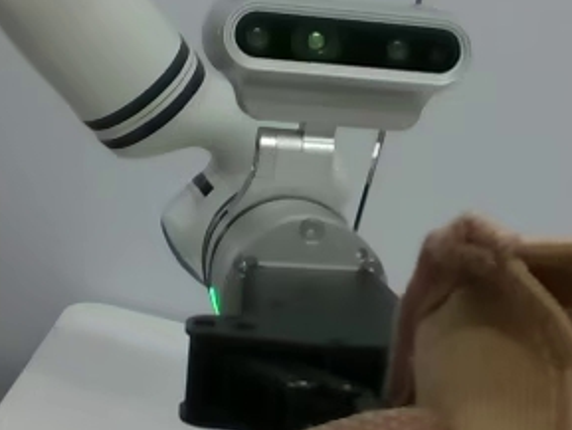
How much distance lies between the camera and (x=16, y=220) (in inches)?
34.69

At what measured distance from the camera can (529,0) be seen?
32.98 inches

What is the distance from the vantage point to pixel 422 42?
16.33 inches

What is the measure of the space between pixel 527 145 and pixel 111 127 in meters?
0.426

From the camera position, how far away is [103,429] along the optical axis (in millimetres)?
727

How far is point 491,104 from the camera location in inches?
33.94

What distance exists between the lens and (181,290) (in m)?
0.898

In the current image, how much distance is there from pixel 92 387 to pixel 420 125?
298 millimetres

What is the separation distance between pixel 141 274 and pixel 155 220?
0.043 m

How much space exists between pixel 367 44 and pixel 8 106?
495mm

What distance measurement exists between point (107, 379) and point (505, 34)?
0.364 metres

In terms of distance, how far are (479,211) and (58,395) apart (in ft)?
1.100

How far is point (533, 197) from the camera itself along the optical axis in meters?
0.885

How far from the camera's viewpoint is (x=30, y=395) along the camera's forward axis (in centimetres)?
74.4

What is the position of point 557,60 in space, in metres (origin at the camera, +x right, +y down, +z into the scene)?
(0.195, -0.111, 0.852)

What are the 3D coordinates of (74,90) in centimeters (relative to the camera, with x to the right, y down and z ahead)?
(-9.2, -5.4, 52.1)

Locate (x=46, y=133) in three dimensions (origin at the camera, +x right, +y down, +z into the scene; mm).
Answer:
(-171, -58, 859)

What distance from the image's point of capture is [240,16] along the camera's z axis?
402 mm
